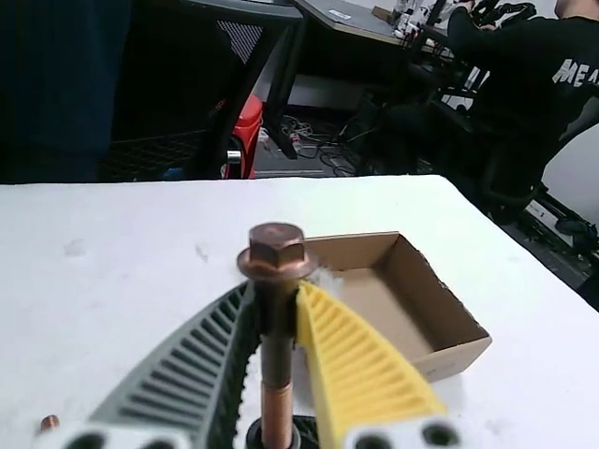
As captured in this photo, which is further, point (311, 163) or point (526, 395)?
point (311, 163)

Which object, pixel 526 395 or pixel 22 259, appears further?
pixel 526 395

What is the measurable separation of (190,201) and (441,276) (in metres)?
0.34

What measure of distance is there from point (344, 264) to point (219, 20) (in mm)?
422

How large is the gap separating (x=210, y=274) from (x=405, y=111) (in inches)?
73.40

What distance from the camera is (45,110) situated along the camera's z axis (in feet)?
1.66

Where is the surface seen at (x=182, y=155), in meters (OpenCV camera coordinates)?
(-0.248, -0.145, 0.888)

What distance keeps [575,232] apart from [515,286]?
6.982 ft

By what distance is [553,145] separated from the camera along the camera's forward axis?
1706mm

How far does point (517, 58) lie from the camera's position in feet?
5.35

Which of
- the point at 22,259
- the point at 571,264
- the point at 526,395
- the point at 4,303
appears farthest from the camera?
the point at 571,264

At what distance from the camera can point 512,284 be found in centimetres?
60.6

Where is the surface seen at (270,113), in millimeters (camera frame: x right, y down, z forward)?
(-183, -657, 2495)

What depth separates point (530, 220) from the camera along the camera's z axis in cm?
250.9

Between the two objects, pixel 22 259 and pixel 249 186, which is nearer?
pixel 22 259

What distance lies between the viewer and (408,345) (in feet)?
1.42

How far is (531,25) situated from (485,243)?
133.8 centimetres

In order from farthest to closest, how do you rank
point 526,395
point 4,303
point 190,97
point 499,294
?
1. point 190,97
2. point 499,294
3. point 526,395
4. point 4,303

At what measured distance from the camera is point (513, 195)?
1.84 metres

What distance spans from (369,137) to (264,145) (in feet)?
1.92

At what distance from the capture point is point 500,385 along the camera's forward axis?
437 millimetres

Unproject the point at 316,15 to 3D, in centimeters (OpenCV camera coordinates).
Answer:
(8.2, -109.2, 221.2)

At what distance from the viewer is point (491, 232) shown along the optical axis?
71.8 cm
